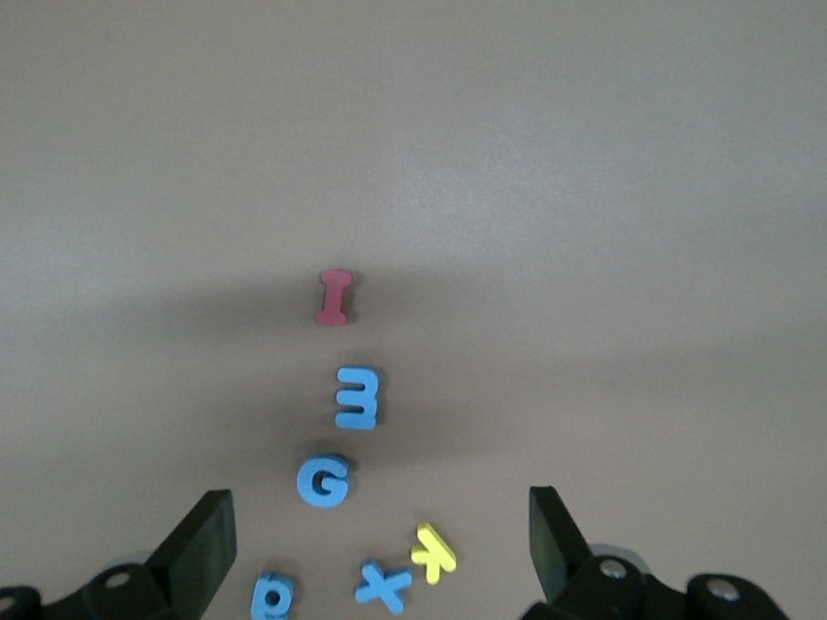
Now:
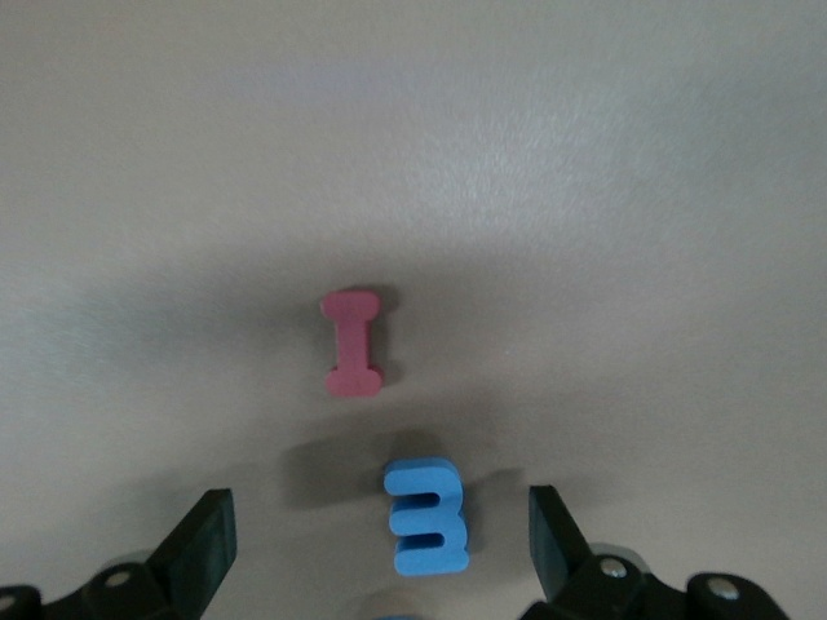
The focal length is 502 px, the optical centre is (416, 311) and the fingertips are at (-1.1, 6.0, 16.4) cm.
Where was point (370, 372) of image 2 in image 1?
[340, 314]
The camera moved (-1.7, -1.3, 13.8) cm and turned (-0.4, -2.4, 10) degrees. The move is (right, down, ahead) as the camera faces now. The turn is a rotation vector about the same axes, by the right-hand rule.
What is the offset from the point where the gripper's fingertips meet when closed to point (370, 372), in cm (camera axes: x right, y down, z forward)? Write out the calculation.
Same point in image 1: (340, 314)
Lens distortion: small
Corrected for the turn = (340, 314) rotated by (0.4, 2.4, -10) degrees = (363, 322)
Shift in y = 322 - 372 = -50 px
Pixels from centre = 322 - 311 = 11 px
Depth = (focal length · move down - pixels from centre · move ahead) / shift = (502 · (-1.3) - 11 · 13.8) / (-50) = (-652.6 - 151.8) / (-50) = -804.4 / (-50) = 16.1 cm
Right of the camera = (x - centre x) · depth / focal length = (370 - 416) · 16.1 / 502 = -1.5 cm
Down from the camera = (y - centre y) · depth / focal length = (372 - 311) · 16.1 / 502 = 2.0 cm
Offset = (right, down, depth) - fingertips = (-1.5, 2.0, 16.1) - (-1.1, 6.0, 16.4) = (-0.4, -4.0, -0.3) cm
Is that point where the fingertips would close? no
